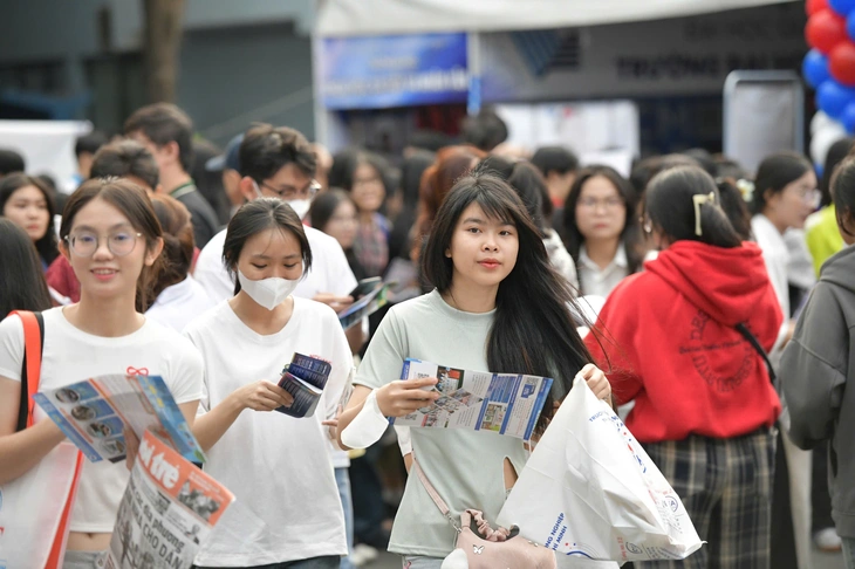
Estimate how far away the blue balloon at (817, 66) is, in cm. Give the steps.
Endpoints: (815, 49), (815, 88)
Real size: about 31.2 cm
Size in pixels = 88 - 49 = 39 px
Focal length: about 2350 px
Distance = focal length * real size / size in pixels = 2350 * 31.2 / 39 = 1880.0 cm
